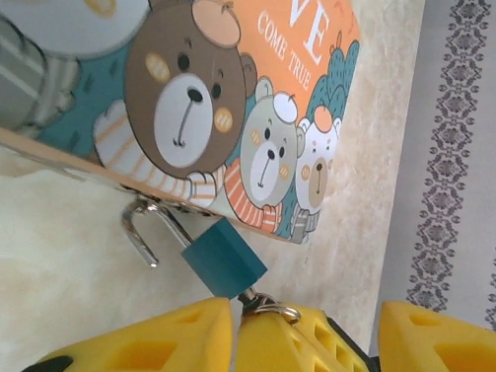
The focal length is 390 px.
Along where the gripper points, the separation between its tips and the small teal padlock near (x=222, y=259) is 35 millimeters.
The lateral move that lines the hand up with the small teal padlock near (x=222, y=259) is 28 millimeters to the left.
